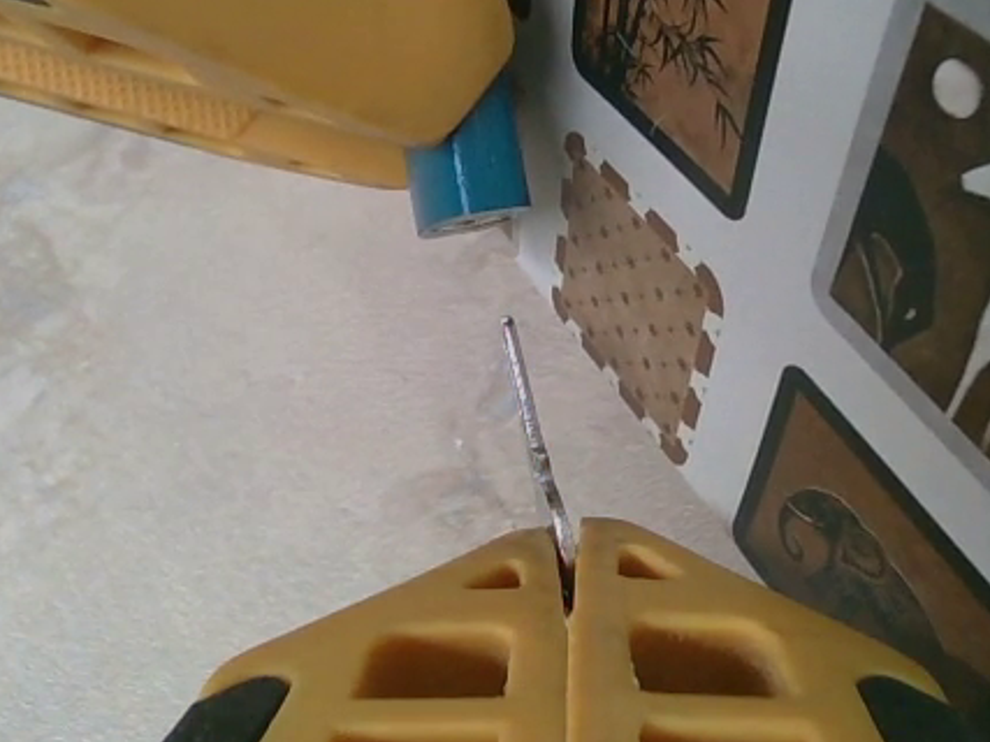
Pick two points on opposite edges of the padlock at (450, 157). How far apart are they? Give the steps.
Actual size ≈ 1.2 cm
Edge pixels: (410, 164), (520, 147)
Size in the image = √((520 − 410)² + (164 − 147)²) = 111 px
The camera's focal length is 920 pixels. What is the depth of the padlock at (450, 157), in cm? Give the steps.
Distance = focal length × actual size ÷ size in the image = 920 × 1.2 ÷ 111 = 9.9 cm
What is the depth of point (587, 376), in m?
0.19
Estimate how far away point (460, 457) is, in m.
0.18
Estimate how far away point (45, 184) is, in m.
0.26
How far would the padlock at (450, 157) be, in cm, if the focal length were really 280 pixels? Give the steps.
Distance = focal length × actual size ÷ size in the image = 280 × 1.2 ÷ 111 = 3.0 cm
